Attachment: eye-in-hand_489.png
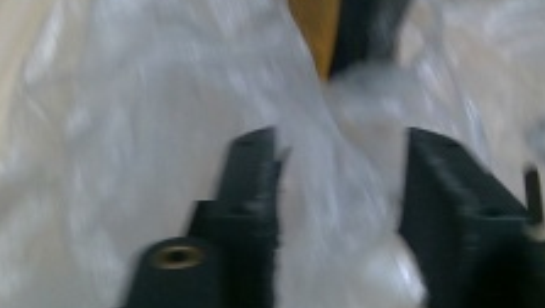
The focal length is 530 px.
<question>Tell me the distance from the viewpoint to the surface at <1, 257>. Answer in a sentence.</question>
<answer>The distance from the camera to the surface at <1, 257> comes out to 22 cm.</answer>
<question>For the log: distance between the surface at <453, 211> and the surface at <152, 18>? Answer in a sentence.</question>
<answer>The real-world distance between the surface at <453, 211> and the surface at <152, 18> is approximately 23 cm.</answer>
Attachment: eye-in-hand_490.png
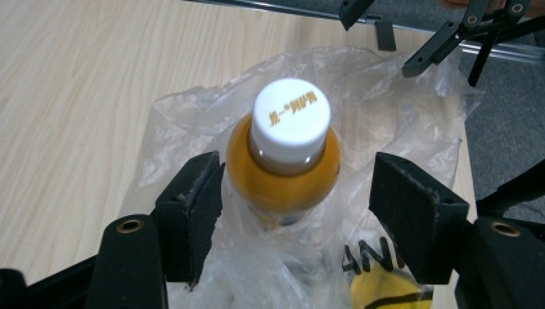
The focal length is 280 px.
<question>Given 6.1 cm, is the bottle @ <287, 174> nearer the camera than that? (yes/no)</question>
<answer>No</answer>
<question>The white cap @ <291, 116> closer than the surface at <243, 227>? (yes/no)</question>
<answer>Yes</answer>
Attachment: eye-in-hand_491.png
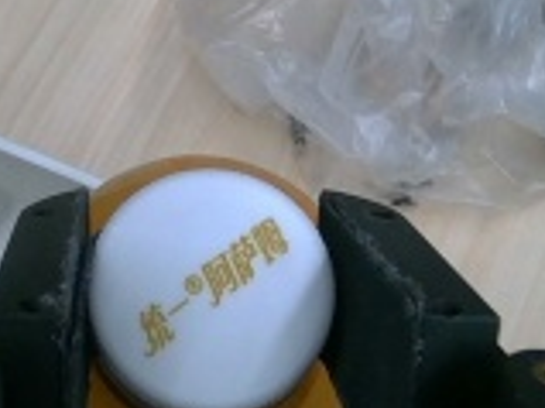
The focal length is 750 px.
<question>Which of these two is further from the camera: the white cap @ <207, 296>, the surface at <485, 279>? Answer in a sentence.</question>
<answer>Of the pair the white cap @ <207, 296> and the surface at <485, 279>, the one farther out is the surface at <485, 279>.</answer>
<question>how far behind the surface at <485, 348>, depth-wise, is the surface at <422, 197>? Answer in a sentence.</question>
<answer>The surface at <422, 197> is more remote from the camera than the surface at <485, 348> by 27 cm.</answer>
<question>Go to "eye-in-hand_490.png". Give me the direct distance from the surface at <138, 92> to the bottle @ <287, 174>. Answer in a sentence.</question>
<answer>The surface at <138, 92> and the bottle @ <287, 174> are 25 cm apart.</answer>
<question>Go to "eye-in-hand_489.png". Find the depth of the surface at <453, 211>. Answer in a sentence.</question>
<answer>Seen from the camera, the surface at <453, 211> lies at a depth of 8 cm.</answer>
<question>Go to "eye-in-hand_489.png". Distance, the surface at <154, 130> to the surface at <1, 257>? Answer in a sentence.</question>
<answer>The Euclidean distance from the surface at <154, 130> to the surface at <1, 257> measures 8 cm.</answer>
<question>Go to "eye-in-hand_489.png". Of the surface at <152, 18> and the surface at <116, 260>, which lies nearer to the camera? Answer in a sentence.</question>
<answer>Out of the surface at <152, 18> and the surface at <116, 260>, closest to the camera is the surface at <116, 260>.</answer>
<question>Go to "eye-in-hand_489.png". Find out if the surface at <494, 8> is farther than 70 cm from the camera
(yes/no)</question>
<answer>No</answer>
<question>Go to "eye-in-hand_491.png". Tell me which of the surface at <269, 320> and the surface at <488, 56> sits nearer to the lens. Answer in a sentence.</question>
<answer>Comparing the surface at <269, 320> and the surface at <488, 56>, the smaller distance from the camera belongs to the surface at <269, 320>.</answer>
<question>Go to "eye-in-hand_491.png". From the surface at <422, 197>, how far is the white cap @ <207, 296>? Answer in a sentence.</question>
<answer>The segment joining the surface at <422, 197> and the white cap @ <207, 296> has a length of 27 cm.</answer>
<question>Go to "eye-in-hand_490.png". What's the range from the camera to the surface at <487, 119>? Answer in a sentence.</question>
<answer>The surface at <487, 119> appears at a camera distance of 105 cm.</answer>
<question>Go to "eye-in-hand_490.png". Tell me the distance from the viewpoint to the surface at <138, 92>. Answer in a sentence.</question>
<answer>The surface at <138, 92> is at a depth of 30 cm.</answer>
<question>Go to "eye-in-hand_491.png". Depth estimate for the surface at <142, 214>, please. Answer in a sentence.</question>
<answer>The estimated depth of the surface at <142, 214> from the camera is 9 cm.</answer>
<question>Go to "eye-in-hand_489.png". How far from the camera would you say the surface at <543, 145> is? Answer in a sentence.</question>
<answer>The z-distance from the camera to the surface at <543, 145> is 21 cm.</answer>
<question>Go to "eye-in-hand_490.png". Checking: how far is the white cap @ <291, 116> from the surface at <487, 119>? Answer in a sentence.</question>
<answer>The white cap @ <291, 116> and the surface at <487, 119> sit about 126 cm from each other.</answer>
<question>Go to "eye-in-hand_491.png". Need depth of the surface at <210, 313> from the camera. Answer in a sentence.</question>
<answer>The surface at <210, 313> appears at a camera distance of 9 cm.</answer>
